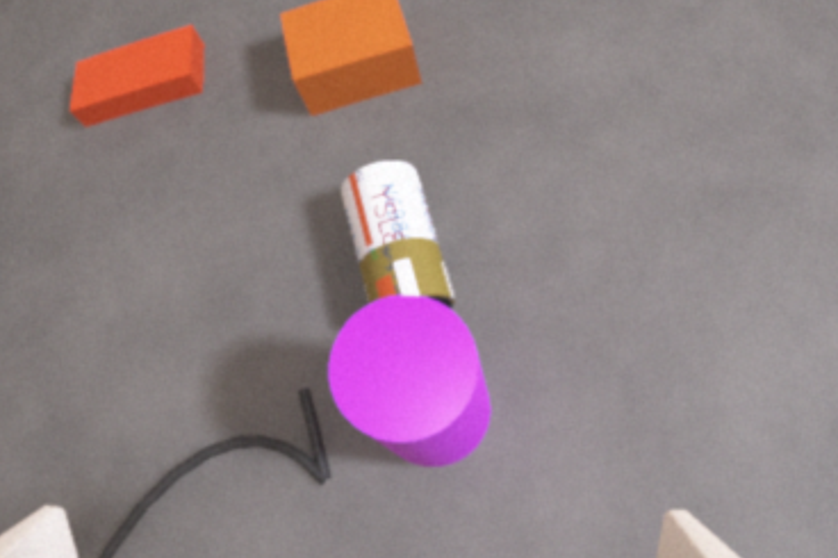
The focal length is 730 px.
Input: How should I move, left or right, to get my gripper in line with the block at (349,48)?
Output: left
Input: how far ahead along the gripper direction is the battery at (395,233)
(Unit: mm) No need to be exact.
Output: 195
Input: Give me the side offset to the cylinder at (411,379), measured from the fingertips. (Unit: mm) No need to be exact. Positive means left.
Output: -6
Input: What lateral offset separates the block at (137,76) from the gripper's fingertips? (Unit: mm) No need to be exact. Count left as positive.
Output: +139
Input: In the gripper frame, how far must I translate up or down so I'm aligned with the block at (137,76)? (Unit: mm) No need to be exact. Use signs: + is up.
Output: +69
Input: how far ahead along the gripper direction is the cylinder at (411,379)
(Unit: mm) No need to be exact.
Output: 120
Input: in the cam frame, jaws up or down toward the block at (349,48)
Output: up
